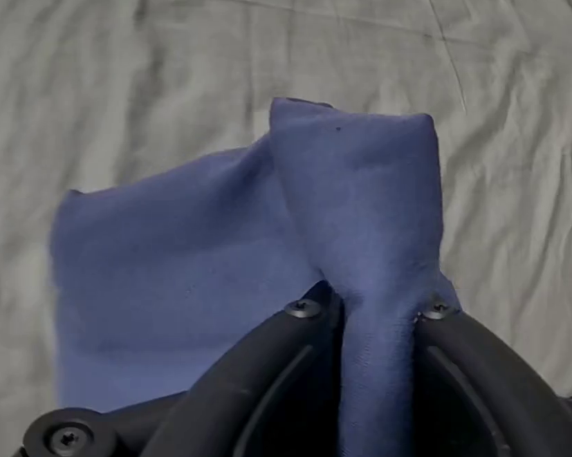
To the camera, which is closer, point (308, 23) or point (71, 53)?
point (71, 53)

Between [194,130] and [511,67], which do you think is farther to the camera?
[511,67]

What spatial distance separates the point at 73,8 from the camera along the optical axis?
0.250m

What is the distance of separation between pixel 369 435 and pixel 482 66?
15.09 inches

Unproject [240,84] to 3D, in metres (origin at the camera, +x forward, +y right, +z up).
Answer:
(0.273, -0.036, 0.102)

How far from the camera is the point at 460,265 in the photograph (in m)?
0.278

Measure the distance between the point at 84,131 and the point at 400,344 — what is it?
228 mm

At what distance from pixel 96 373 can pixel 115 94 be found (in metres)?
0.173

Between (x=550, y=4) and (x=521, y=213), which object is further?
(x=550, y=4)

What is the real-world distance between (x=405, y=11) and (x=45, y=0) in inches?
13.35

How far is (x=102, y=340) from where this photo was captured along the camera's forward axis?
192 mm

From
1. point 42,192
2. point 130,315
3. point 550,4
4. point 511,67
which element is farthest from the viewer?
point 550,4

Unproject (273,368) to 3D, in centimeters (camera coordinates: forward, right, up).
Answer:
(8.3, -0.4, -3.0)

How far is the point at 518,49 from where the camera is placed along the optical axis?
37.6cm

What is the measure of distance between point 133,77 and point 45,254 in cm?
13.0

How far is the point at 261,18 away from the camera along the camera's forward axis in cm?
29.2

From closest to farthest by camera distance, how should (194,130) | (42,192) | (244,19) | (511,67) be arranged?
(42,192) → (194,130) → (244,19) → (511,67)

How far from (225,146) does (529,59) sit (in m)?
0.379

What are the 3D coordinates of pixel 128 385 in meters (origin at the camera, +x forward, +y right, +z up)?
(0.185, -0.080, -0.081)

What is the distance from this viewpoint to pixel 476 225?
11.45 inches

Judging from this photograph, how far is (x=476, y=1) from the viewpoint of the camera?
383mm

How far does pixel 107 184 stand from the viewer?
0.761 feet

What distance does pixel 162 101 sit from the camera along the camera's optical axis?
0.254 meters
